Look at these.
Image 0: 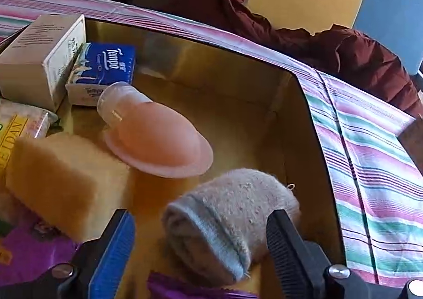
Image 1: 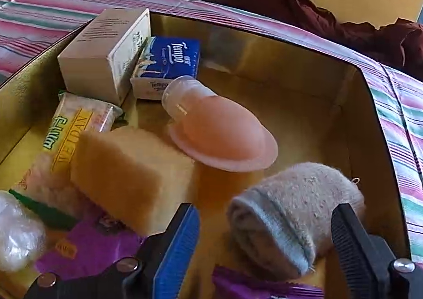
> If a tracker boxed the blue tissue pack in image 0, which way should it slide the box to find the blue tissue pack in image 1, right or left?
right
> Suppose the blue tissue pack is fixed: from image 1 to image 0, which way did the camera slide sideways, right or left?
right
